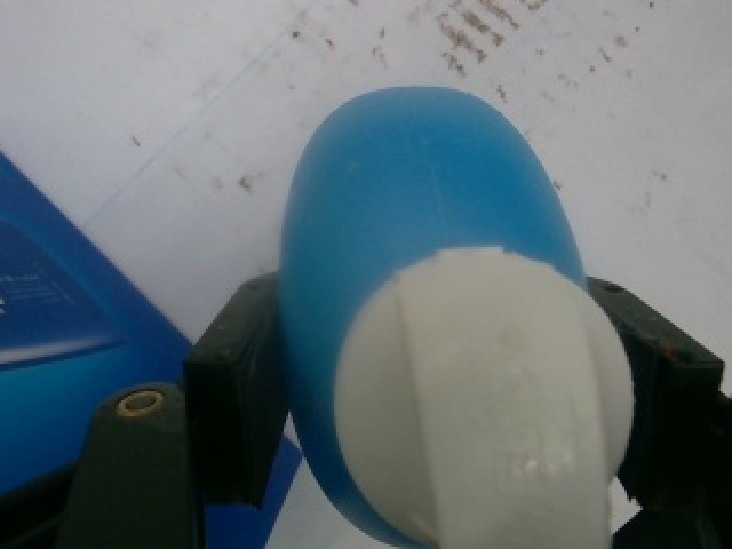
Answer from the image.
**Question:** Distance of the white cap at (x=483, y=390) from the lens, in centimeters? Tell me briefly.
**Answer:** From where the picture was taken, the white cap at (x=483, y=390) is about 5 centimeters away.

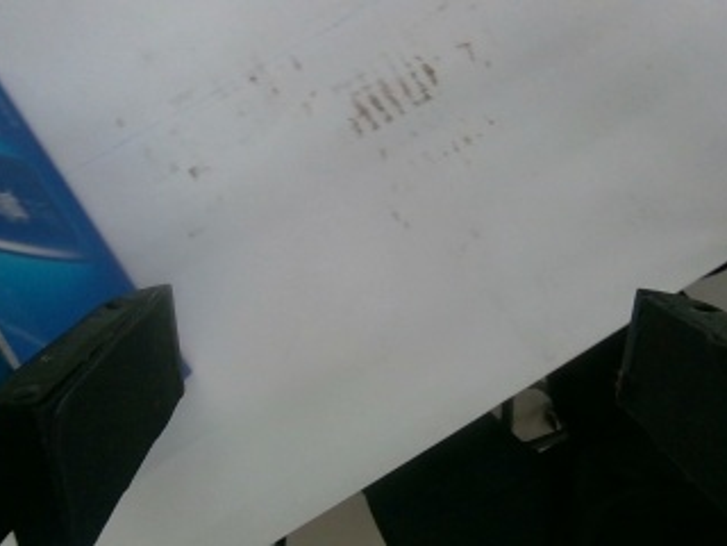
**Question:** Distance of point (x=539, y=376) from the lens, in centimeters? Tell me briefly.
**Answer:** From where the picture was taken, point (x=539, y=376) is about 38 centimeters away.

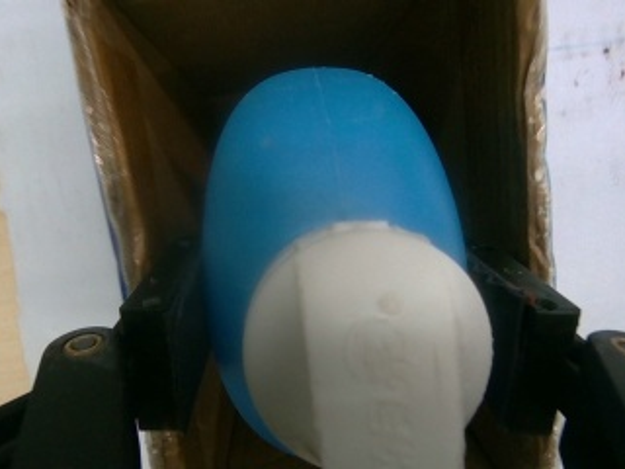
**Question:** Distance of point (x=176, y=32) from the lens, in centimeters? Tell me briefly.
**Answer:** From where the picture was taken, point (x=176, y=32) is about 13 centimeters away.

